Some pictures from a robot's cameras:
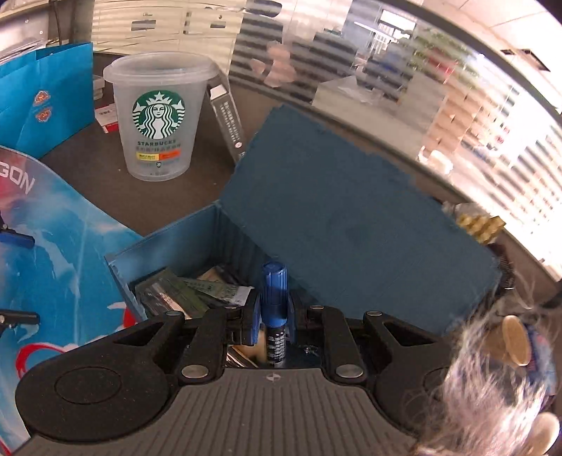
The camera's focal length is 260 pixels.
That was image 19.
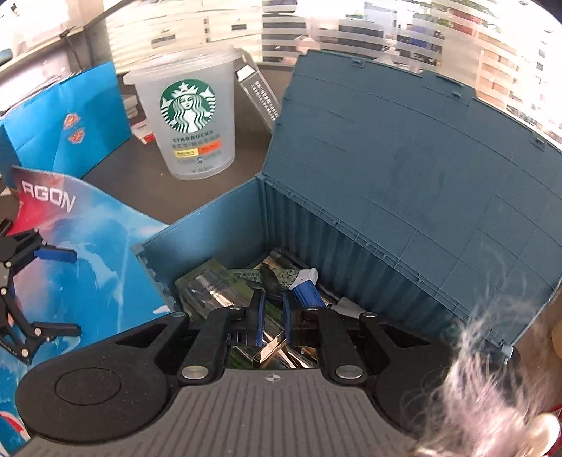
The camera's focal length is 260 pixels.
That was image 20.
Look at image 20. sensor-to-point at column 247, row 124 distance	17.6 inches.
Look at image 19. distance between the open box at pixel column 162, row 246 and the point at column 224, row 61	14.2 inches.
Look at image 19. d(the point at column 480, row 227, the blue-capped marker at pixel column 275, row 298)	14.0 inches.
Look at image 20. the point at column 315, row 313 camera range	3.7 inches.
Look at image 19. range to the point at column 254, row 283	9.4 inches.
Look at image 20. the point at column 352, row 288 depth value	6.9 inches.
